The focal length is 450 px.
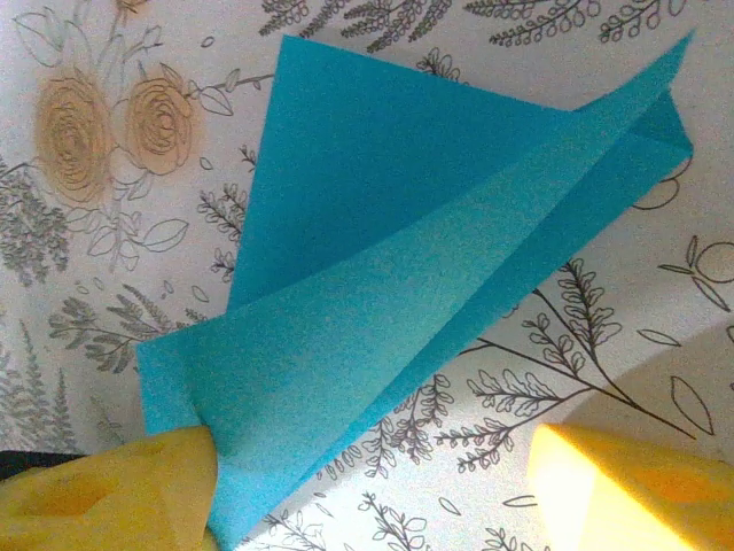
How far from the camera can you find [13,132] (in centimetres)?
15.7

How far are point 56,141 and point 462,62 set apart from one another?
137mm

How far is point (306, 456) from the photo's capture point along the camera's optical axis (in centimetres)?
10.2

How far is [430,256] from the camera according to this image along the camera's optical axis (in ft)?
0.262

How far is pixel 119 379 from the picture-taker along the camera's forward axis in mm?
155

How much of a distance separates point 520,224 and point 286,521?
0.361ft

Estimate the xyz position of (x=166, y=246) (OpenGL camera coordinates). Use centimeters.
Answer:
(-6.0, 0.9, -13.2)

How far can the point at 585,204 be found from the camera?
0.256ft

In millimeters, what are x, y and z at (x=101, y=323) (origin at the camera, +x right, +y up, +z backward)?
(-93, -17, -154)

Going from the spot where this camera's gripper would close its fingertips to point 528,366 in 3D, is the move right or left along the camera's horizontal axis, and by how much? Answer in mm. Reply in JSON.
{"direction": "right", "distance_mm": 31}

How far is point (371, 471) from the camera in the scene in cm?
11.3

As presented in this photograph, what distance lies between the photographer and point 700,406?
0.256 feet

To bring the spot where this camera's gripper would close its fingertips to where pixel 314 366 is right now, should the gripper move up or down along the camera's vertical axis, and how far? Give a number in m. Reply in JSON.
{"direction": "up", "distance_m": 0.017}

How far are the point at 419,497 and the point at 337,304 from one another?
0.183 feet

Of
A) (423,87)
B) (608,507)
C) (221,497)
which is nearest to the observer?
(608,507)

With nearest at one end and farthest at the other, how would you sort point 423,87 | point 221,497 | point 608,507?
point 608,507 → point 423,87 → point 221,497

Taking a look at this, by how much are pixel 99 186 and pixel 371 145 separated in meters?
0.099

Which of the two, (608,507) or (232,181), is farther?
(232,181)

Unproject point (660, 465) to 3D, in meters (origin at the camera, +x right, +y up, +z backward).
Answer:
(0.047, -0.031, -0.071)

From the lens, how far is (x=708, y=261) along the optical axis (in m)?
0.074

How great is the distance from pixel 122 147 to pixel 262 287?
0.066m

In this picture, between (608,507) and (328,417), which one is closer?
(608,507)

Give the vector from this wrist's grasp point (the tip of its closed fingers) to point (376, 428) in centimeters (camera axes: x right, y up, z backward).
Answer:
(0.0, -0.2, -1.7)

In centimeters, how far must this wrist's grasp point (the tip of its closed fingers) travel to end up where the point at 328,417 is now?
1.2

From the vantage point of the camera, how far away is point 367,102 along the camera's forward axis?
3.65 inches

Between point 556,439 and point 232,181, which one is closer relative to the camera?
point 556,439

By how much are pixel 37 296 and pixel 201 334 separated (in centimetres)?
11.5
